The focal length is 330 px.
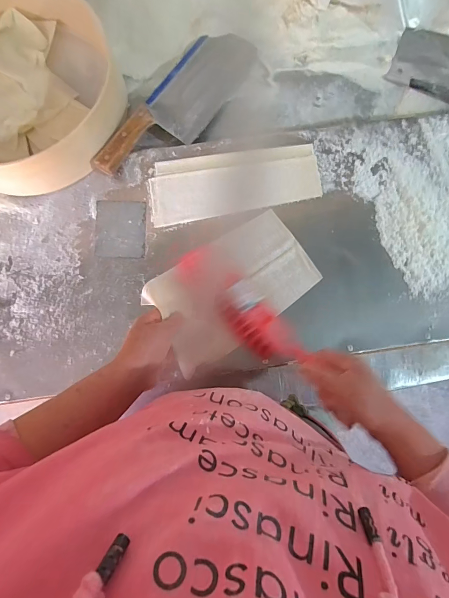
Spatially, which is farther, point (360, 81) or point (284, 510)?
point (360, 81)

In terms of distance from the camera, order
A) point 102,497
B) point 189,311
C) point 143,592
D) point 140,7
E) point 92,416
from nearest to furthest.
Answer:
1. point 143,592
2. point 102,497
3. point 92,416
4. point 189,311
5. point 140,7

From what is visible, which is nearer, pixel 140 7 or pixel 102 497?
pixel 102 497

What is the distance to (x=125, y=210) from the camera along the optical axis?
48.5 cm

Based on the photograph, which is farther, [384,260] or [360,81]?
[360,81]

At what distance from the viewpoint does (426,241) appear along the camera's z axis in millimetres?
486

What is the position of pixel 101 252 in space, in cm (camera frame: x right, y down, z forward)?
(-18.2, -6.9, 48.0)

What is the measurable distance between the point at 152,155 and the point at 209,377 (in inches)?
13.50

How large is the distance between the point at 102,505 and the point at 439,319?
0.501 metres

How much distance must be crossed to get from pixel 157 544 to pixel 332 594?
0.292 ft

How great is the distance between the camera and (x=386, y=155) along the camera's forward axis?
1.639 ft

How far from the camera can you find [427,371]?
50.9cm

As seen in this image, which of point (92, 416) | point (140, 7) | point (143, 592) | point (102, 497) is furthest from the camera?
point (140, 7)

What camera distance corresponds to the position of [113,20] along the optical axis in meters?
0.504

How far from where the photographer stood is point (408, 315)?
1.587 ft

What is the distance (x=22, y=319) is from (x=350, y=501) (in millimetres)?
470

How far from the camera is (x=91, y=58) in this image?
1.674 feet

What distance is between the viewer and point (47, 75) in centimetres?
49.4

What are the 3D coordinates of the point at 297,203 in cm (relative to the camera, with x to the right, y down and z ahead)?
(11.0, -14.5, 49.1)

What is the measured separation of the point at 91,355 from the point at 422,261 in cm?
50.7

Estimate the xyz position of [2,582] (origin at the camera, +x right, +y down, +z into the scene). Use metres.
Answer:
(-0.098, 0.125, 0.143)

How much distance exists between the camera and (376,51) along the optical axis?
1.755 feet

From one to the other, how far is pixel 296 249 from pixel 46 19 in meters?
0.532
